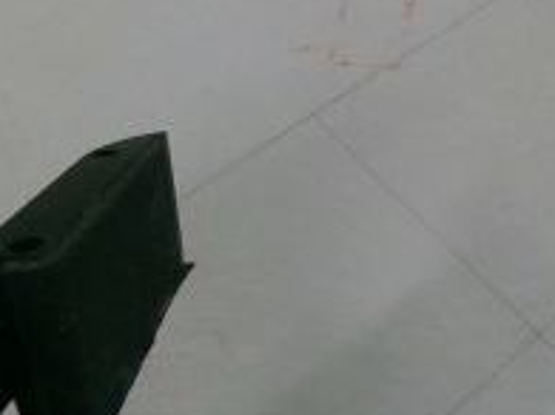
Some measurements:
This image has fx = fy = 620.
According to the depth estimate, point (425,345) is 14.4 cm from the camera.
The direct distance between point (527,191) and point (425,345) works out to 5.4 cm.
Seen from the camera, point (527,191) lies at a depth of 16.3 cm.
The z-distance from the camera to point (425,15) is 20.4 cm.
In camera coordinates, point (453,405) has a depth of 13.6 cm.
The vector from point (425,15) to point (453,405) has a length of 13.0 cm.
